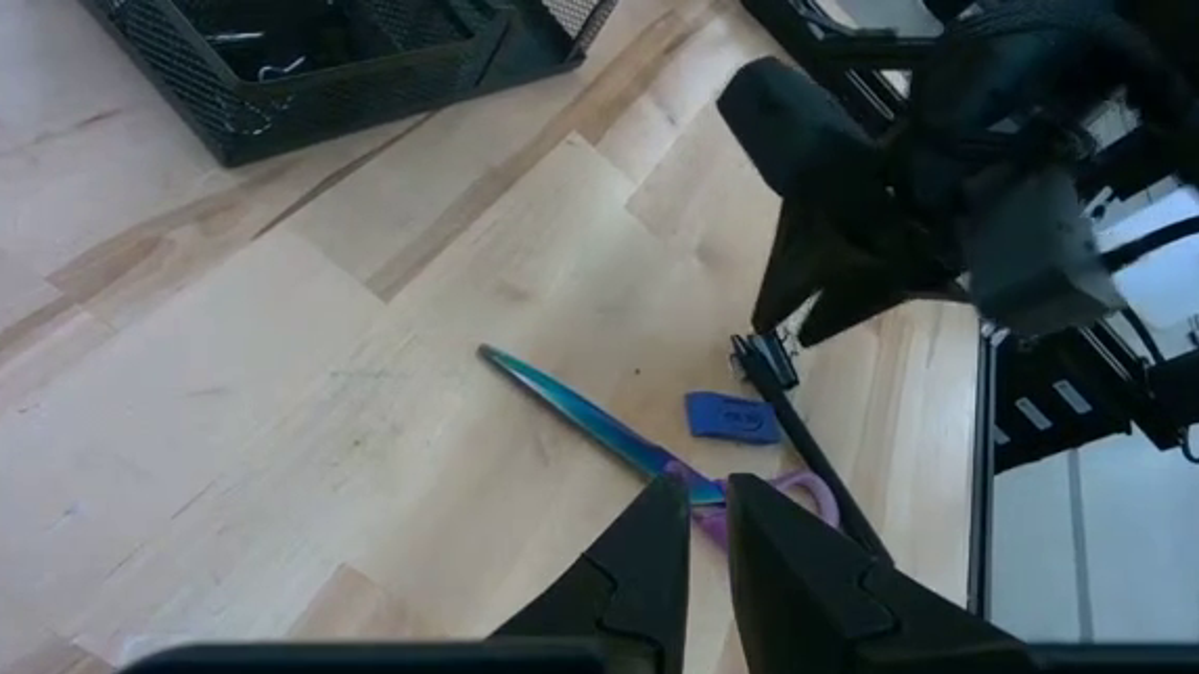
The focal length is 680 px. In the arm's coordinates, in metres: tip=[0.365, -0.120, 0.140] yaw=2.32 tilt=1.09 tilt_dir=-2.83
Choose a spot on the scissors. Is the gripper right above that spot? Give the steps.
Scissors: at (616, 430)
Spot straight below the gripper: (396, 644)
Error right in the image ≈ 0.067 m
Error up in the image ≈ 0.090 m
Image right, in the arm's axes = (cos(yaw), sin(yaw)) = (cos(2.32), sin(2.32)) = (-0.681, 0.732)
Image up, in the arm's axes = (-sin(yaw), cos(yaw)) = (-0.732, -0.681)
Move = error right × image right + error up × image up = 0.067 × (-0.681, 0.732) + 0.090 × (-0.732, -0.681) = (-0.112, -0.012) m
New position = tip + move = (0.365, -0.120) + (-0.112, -0.012) = (0.253, -0.132) m
Distance to move = √((-0.112)² + (-0.012)²) = 0.113 m
Lined up (within 0.02 m)? 0.113 ≥ 0.02, so no
